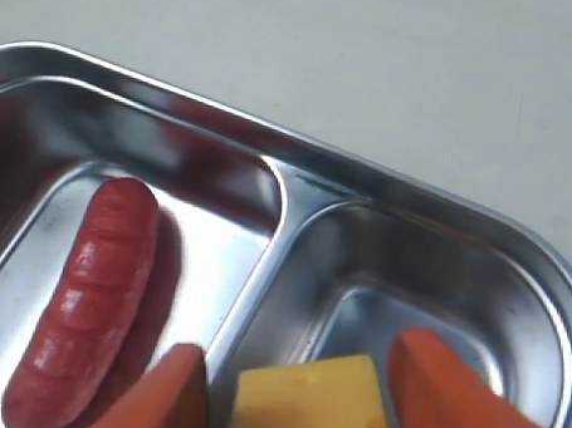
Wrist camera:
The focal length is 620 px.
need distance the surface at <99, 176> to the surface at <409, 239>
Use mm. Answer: 137 millimetres
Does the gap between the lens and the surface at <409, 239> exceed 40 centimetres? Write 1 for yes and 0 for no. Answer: 0
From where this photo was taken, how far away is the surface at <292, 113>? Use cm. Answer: 25.3 centimetres
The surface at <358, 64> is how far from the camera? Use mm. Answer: 258 millimetres
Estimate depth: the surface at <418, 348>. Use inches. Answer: 4.2 inches
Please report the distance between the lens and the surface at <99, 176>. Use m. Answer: 0.255 metres
